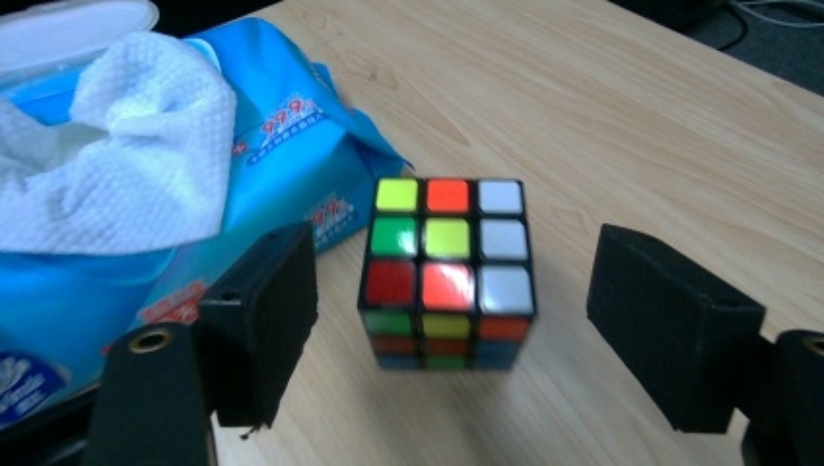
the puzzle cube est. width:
2.1 inches
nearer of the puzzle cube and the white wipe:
The puzzle cube
